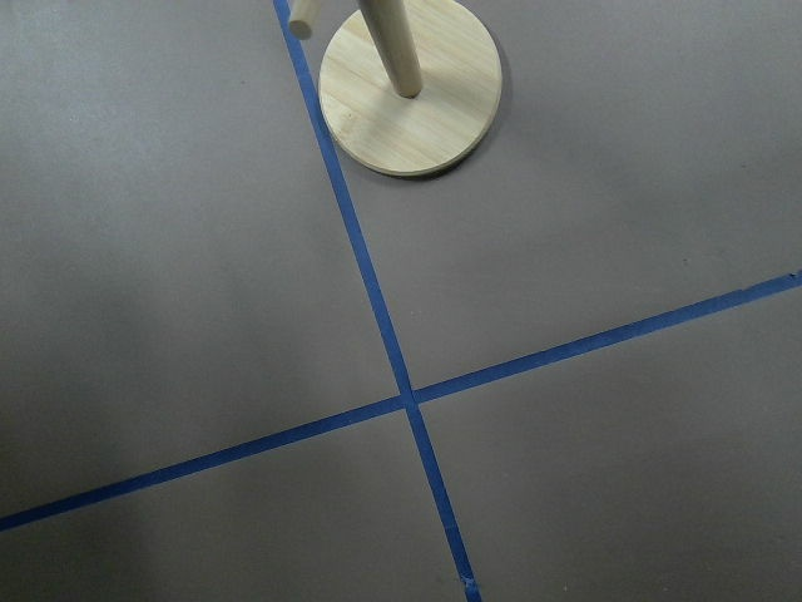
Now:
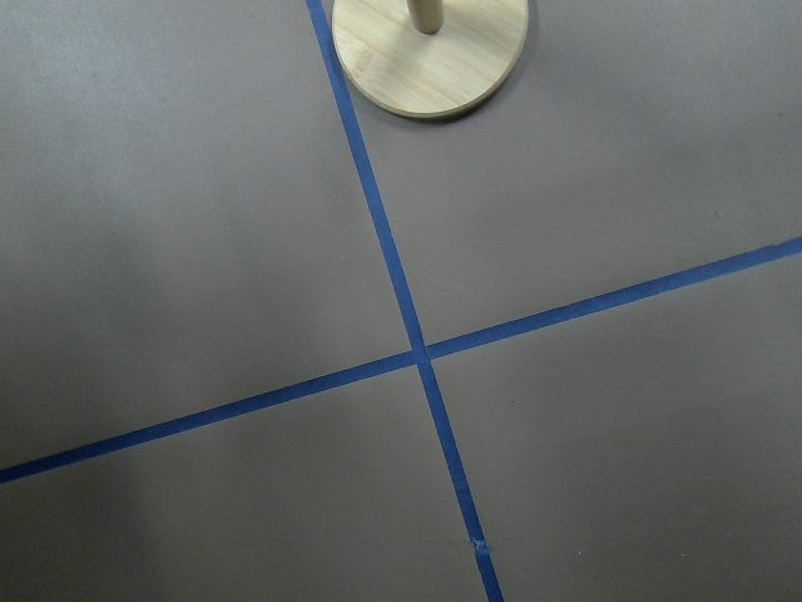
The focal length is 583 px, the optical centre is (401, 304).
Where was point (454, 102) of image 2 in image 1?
[434, 161]
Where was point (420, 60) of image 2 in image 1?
[401, 122]
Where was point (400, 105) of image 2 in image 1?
[384, 165]
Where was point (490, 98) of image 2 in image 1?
[468, 156]
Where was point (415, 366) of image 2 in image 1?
[403, 410]
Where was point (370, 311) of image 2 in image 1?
[359, 358]
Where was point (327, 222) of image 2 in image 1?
[318, 274]
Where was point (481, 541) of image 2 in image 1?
[471, 578]
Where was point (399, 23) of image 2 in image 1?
[381, 88]
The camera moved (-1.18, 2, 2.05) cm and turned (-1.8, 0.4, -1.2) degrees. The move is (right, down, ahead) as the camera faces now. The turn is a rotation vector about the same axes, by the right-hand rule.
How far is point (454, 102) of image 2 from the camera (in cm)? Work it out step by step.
Same point in image 1: (434, 161)
Lens distortion: small
With the camera's turn undone = (434, 161) rotated by (1.8, -0.4, 1.2) degrees = (433, 142)
Parallax in y = 142 − 102 = 40 px
Pixels from centre = 142 − 304 = -162 px
Depth = (focal length × move down − pixels from centre × move ahead) ÷ parallax = (583 × 2 − (-162) × 2.05) ÷ 40 = (1166 − (-332.1)) ÷ 40 = 1498.1 ÷ 40 = 37.5 cm
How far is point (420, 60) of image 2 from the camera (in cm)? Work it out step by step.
Same point in image 1: (401, 122)
Lens distortion: small
With the camera's turn undone = (401, 122) rotated by (1.8, -0.4, 1.2) degrees = (401, 102)
Parallax in y = 102 − 60 = 42 px
Pixels from centre = 102 − 304 = -202 px
Depth = (focal length × move down − pixels from centre × move ahead) ÷ parallax = (583 × 2 − (-202) × 2.05) ÷ 42 = (1166 − (-414.1)) ÷ 42 = 1580.1 ÷ 42 = 37.6 cm
